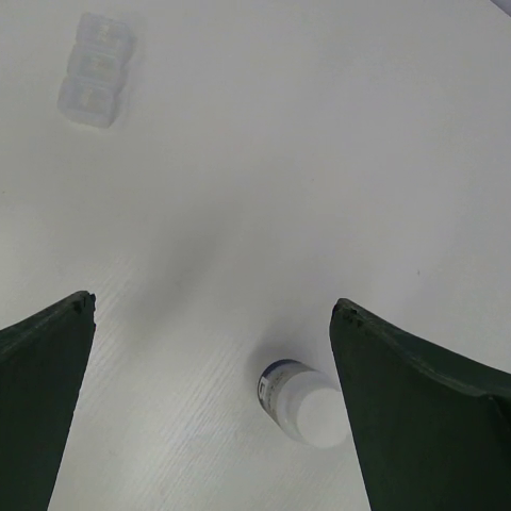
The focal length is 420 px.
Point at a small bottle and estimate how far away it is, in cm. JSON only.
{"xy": [299, 398], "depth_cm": 27.1}
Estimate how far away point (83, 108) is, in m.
0.348
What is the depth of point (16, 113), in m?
0.340
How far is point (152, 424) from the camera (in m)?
0.334
